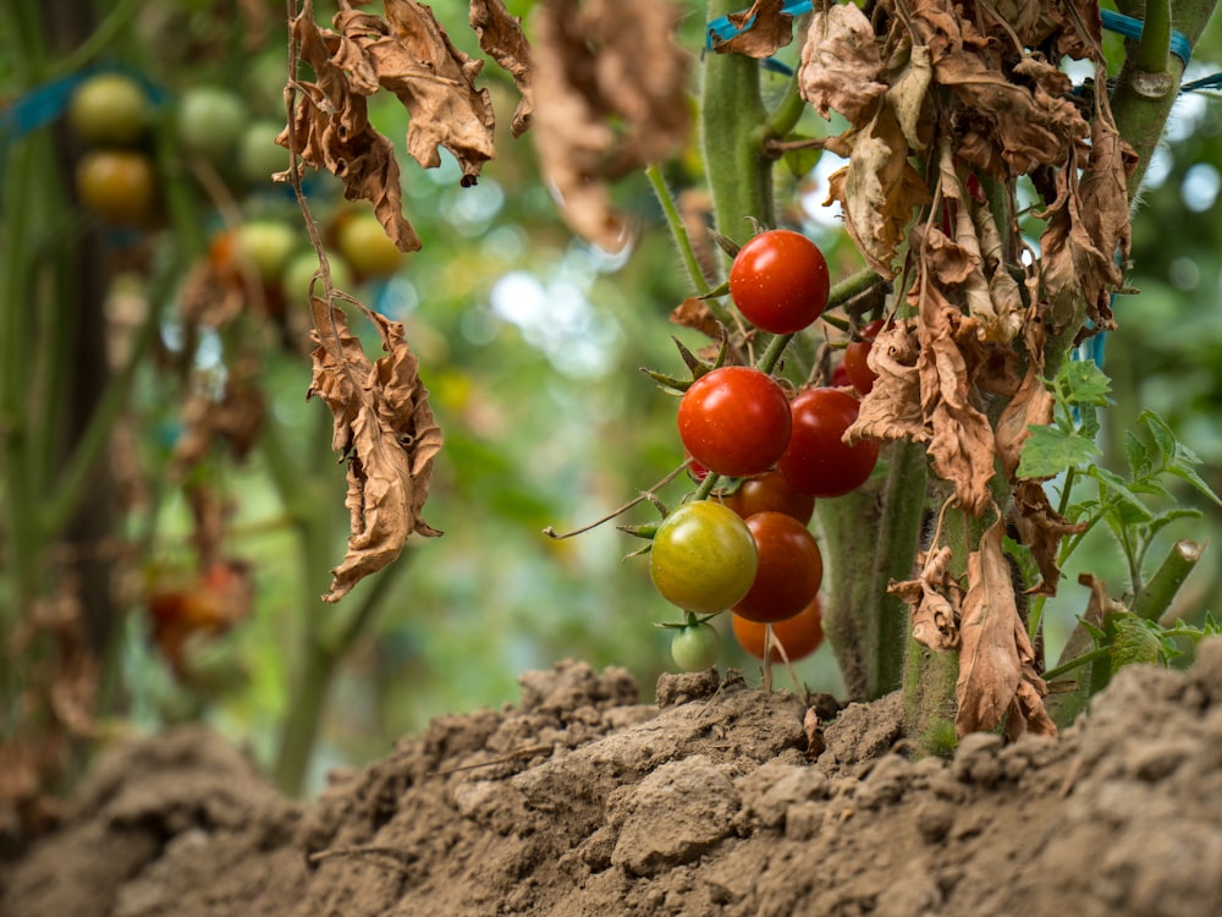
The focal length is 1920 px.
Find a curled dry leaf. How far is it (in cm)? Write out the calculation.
Location: (375, 440)
Edges: (370, 313), (385, 565)
Span in pixels = sqrt((385 - 370)^2 + (565 - 313)^2) = 252 px
Actual span: about 9.1 cm
Distance = focal length * actual span / span in pixels = 1920 * 9.1 / 252 = 69.3 cm
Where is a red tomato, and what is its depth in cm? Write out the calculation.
Location: (781, 569)
Edges: (774, 620), (790, 516)
Span in pixels = sqrt((790 - 774)^2 + (620 - 516)^2) = 105 px
Actual span: about 3.9 cm
Distance = focal length * actual span / span in pixels = 1920 * 3.9 / 105 = 71.3 cm
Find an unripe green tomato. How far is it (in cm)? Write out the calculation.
Location: (703, 558)
Edges: (699, 500), (706, 613)
Span in pixels = sqrt((706 - 699)^2 + (613 - 500)^2) = 113 px
Actual span: about 3.9 cm
Distance = focal length * actual span / span in pixels = 1920 * 3.9 / 113 = 66.3 cm
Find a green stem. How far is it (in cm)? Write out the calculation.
Location: (678, 231)
Edges: (650, 165), (721, 320)
Span in pixels = sqrt((721 - 650)^2 + (320 - 165)^2) = 170 px
Actual span: about 6.8 cm
Distance = focal length * actual span / span in pixels = 1920 * 6.8 / 170 = 76.8 cm
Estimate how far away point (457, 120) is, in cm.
65.1
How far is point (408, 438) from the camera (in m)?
0.70
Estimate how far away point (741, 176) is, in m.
0.78
